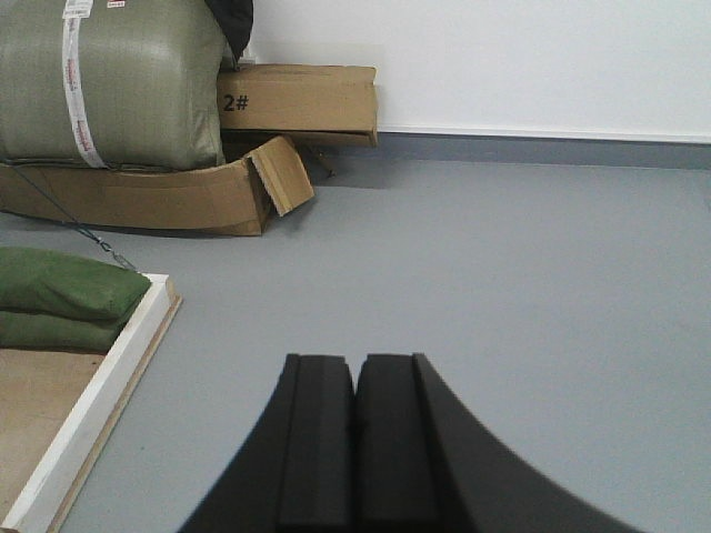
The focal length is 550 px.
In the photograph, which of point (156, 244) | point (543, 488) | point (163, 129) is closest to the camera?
point (543, 488)

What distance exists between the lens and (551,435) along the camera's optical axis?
114.4cm

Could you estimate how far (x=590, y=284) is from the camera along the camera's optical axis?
1528 mm

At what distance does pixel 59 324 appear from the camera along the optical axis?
50.60 inches

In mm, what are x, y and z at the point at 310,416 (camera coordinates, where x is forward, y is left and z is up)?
(103, 8, -32)

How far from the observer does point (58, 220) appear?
179.9cm

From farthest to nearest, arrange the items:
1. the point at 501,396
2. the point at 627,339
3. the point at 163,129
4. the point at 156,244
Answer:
the point at 156,244 → the point at 163,129 → the point at 627,339 → the point at 501,396

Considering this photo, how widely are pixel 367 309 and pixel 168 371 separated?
51.4cm

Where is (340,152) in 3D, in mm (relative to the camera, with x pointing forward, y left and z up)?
(2143, 55, 374)

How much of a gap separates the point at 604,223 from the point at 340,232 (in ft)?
2.766

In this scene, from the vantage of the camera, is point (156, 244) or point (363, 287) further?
point (156, 244)

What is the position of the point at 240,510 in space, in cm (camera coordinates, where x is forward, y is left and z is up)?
(7.9, 1.6, -3.7)

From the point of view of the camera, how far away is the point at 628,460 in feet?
3.600

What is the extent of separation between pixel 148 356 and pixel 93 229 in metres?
0.573

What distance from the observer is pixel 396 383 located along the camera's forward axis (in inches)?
4.63

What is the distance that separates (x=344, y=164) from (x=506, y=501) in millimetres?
2065

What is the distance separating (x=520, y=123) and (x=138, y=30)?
1305 millimetres

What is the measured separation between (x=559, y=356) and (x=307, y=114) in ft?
3.375

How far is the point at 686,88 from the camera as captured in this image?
186.8 cm

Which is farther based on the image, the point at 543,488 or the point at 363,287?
the point at 363,287

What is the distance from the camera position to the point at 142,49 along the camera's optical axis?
147.9 centimetres

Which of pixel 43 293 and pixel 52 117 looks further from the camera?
pixel 52 117

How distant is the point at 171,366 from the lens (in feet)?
4.306
